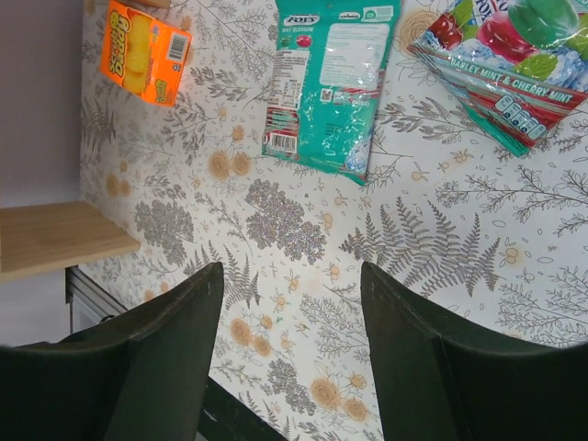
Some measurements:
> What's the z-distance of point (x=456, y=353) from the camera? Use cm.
roughly 6.1 cm
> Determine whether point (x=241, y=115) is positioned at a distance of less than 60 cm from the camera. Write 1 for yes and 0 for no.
1
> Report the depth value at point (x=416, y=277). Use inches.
roughly 14.2 in
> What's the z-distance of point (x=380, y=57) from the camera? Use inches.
roughly 13.0 in
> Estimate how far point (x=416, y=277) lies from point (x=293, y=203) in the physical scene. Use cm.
roughly 16.2 cm
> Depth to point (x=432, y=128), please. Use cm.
roughly 33.0 cm
